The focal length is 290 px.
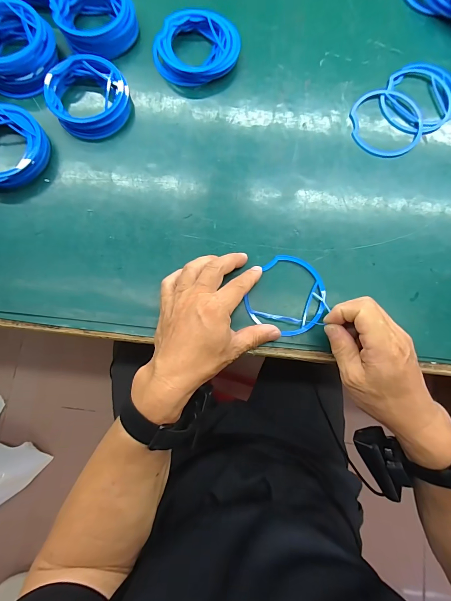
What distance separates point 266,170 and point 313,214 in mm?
82

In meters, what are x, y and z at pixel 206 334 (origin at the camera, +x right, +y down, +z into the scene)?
(-0.018, 0.032, 0.278)

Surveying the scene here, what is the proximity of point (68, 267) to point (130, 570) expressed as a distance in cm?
32.0

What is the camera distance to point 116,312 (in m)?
0.338

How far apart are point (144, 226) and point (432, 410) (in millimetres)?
353

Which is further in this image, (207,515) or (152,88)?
(152,88)

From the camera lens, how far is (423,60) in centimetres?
40.2

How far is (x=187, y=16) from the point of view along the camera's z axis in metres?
0.389

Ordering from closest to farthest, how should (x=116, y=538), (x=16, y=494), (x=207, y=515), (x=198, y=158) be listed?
(x=116, y=538), (x=207, y=515), (x=198, y=158), (x=16, y=494)

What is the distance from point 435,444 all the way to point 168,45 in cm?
53.8

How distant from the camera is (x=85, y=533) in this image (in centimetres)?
26.0

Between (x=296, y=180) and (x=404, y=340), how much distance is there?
0.229 m

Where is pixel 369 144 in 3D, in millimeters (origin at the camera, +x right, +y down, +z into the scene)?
(186, -202, 382)

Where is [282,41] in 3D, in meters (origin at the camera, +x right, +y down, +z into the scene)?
(0.079, -0.359, 0.408)

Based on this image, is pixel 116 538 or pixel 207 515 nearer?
pixel 116 538

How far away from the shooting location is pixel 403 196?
1.211 feet

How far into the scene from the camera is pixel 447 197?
1.205 ft

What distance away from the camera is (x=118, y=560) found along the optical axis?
27.1cm

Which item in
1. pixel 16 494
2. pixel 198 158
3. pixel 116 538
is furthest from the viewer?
pixel 16 494

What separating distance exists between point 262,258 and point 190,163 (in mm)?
152

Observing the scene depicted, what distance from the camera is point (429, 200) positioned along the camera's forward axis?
1.205 ft

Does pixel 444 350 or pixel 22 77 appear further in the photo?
pixel 22 77

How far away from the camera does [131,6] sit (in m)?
0.385
